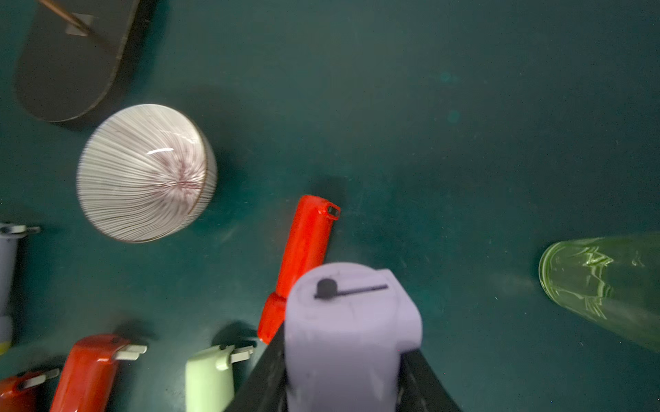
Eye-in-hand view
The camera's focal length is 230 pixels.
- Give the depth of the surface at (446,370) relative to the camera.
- 217 millimeters
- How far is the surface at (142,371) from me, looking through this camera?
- 232 millimeters
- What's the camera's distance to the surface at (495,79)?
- 257 millimeters
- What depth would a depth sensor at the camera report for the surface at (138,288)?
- 244 millimeters
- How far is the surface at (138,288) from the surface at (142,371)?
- 76 millimeters
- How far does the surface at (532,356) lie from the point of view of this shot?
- 215 millimeters
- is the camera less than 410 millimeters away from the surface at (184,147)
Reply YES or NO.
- YES
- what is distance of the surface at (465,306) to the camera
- 224 millimeters
